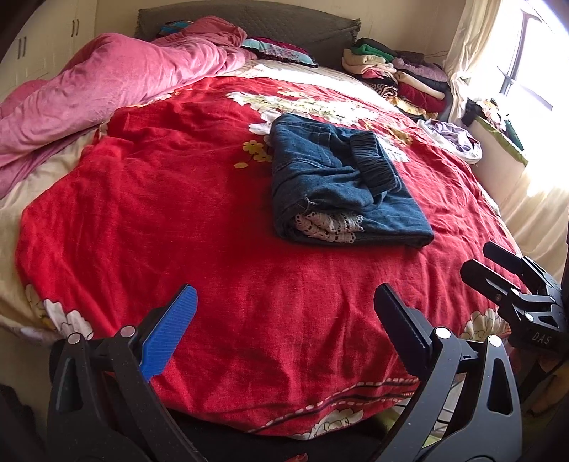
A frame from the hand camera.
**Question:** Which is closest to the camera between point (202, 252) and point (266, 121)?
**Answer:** Point (202, 252).

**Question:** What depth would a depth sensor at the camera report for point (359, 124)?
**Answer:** Approximately 436 mm.

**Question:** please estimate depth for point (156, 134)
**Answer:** Approximately 271 mm.

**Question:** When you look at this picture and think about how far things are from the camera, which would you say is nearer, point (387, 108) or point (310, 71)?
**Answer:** Point (387, 108).

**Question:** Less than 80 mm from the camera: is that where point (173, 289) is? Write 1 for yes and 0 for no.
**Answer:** 0

